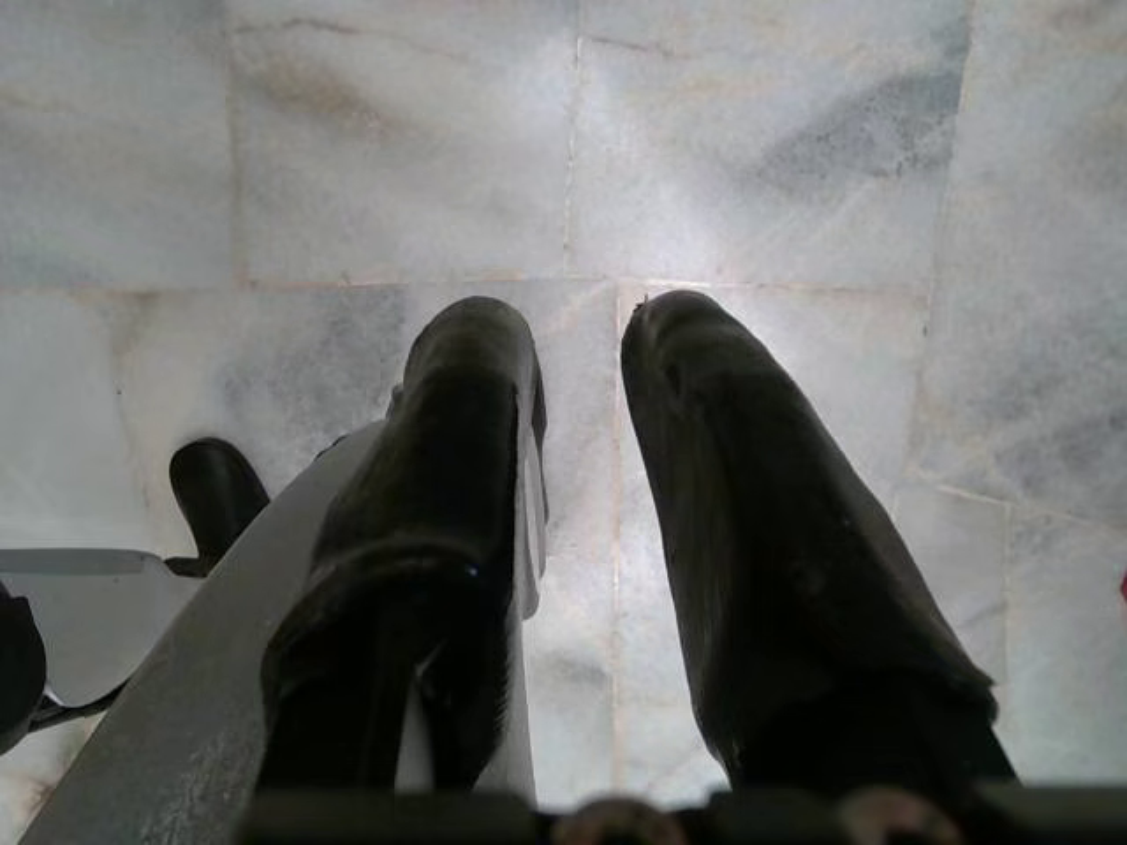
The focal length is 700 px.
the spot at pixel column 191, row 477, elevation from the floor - 22 millimetres
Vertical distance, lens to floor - 615 millimetres
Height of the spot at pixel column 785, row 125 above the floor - 0 millimetres
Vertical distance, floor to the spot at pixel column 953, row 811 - 563 millimetres
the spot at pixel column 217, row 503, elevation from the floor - 31 millimetres
